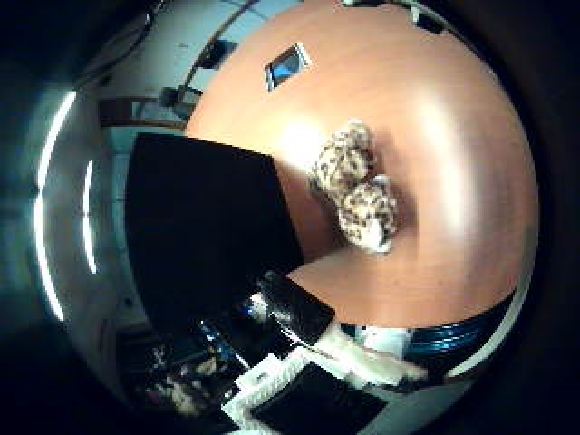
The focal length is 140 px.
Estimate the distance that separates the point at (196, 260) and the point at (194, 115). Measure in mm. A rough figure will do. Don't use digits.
one thousand three hundred sixty-one millimetres
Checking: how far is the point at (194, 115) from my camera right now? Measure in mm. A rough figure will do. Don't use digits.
eight hundred sixty-eight millimetres
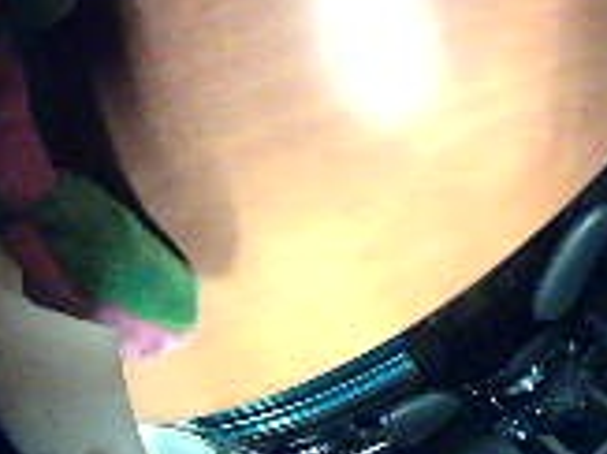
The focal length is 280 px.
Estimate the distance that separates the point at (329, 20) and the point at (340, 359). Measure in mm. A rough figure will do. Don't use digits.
one hundred ninety millimetres
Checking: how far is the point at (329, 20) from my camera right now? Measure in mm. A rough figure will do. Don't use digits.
eighty-three millimetres
